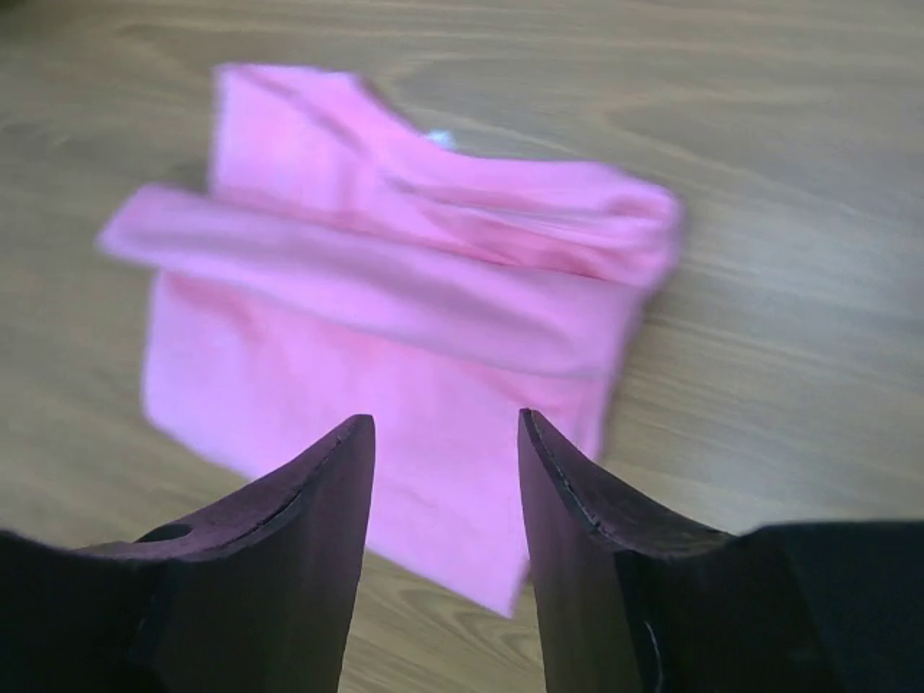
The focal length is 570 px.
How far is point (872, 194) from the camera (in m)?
0.230
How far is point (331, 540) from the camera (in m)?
0.101
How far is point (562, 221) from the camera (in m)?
0.255
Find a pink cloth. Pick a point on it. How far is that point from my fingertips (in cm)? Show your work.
Where the fingertips would meet: pixel (444, 424), depth ≈ 14.9 cm
Pink cloth: pixel (361, 267), depth ≈ 25.8 cm
Ahead = object depth - fingertip depth = 25.8 - 14.9 = 10.9 cm
Right of the fingertips ≈ -4.1 cm
Down from the fingertips ≈ -5.7 cm
Straight-line distance = sqrt(ahead^2 + right^2 + down^2) = sqrt(10.9^2 + (-4.1)^2 + (-5.7)^2) = 13.0 cm
